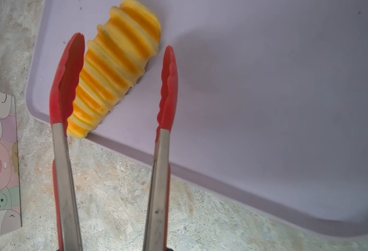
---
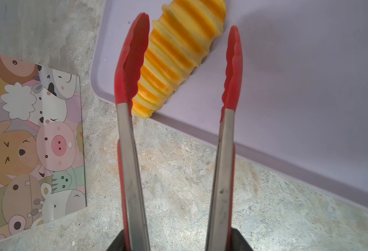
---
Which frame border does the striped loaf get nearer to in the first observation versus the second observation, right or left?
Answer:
left
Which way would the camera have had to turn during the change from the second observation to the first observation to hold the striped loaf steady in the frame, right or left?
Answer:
left
